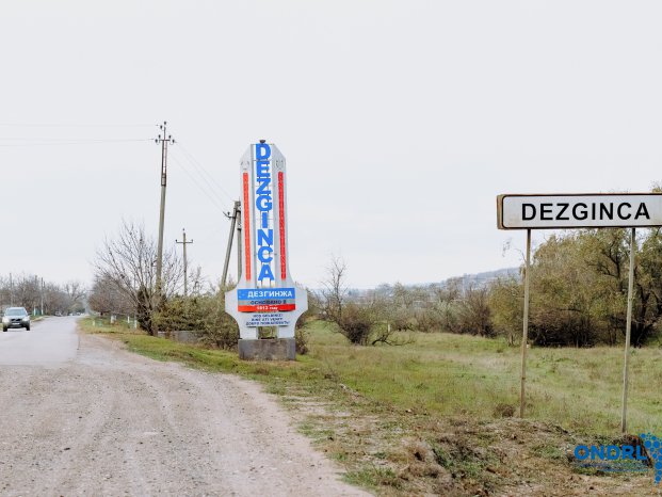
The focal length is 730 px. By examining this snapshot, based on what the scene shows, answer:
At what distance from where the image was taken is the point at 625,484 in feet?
26.4

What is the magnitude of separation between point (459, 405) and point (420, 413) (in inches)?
115

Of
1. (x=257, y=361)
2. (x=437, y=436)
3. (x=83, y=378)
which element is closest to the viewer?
(x=437, y=436)

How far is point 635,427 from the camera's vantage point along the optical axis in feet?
42.6

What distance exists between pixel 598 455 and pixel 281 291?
44.6ft

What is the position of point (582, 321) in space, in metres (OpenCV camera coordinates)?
(15.30, 4.45, 44.57)

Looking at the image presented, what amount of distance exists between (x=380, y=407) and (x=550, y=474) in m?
4.32

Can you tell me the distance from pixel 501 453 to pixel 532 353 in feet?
91.1

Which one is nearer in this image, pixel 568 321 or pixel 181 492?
pixel 181 492

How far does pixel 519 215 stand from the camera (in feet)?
34.0

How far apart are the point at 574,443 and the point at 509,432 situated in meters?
0.83

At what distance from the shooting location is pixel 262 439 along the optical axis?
9068 mm

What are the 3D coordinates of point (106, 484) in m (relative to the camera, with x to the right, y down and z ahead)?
(-2.15, 2.26, 6.95)

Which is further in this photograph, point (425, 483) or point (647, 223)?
point (647, 223)

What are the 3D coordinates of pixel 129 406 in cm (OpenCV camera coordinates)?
(-315, 247, 1136)

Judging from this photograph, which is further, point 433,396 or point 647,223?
point 433,396

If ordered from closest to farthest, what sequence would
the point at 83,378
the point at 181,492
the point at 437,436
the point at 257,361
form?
the point at 181,492 → the point at 437,436 → the point at 83,378 → the point at 257,361

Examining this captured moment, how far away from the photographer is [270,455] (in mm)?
8179

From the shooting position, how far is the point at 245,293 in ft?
70.7

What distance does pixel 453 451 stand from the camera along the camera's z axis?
27.8 feet

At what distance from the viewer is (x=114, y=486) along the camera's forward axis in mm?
6885

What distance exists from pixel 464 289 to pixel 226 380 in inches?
1883

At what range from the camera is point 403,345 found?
146ft
